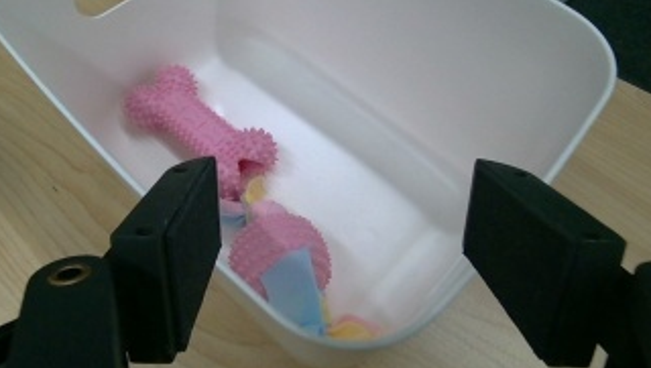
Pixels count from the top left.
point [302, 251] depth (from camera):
25.2 cm
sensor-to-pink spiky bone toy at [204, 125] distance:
29.3 cm
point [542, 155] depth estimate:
22.6 cm
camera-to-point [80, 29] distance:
25.9 cm
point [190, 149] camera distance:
30.2 cm
